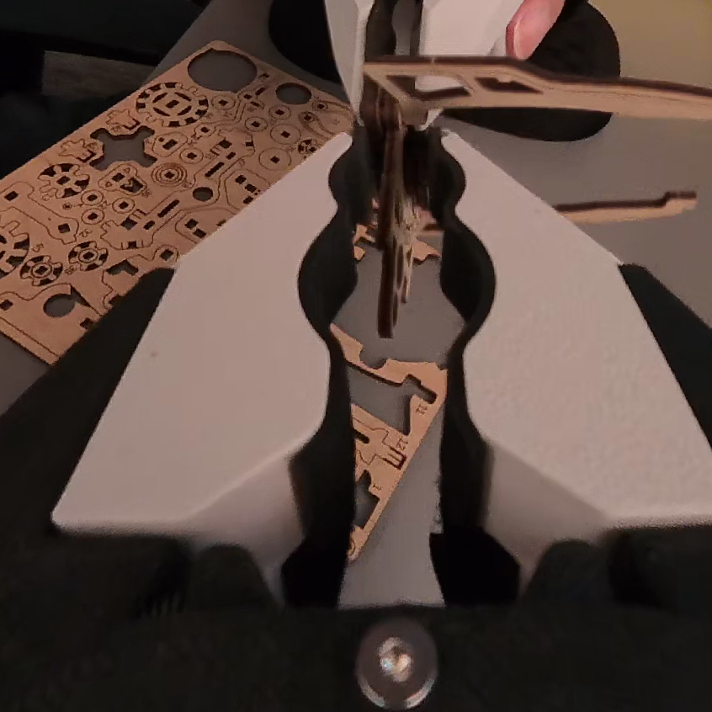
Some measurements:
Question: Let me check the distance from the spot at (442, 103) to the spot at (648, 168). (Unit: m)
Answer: 0.225

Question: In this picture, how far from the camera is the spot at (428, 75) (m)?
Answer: 0.118

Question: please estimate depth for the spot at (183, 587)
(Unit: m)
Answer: 0.071

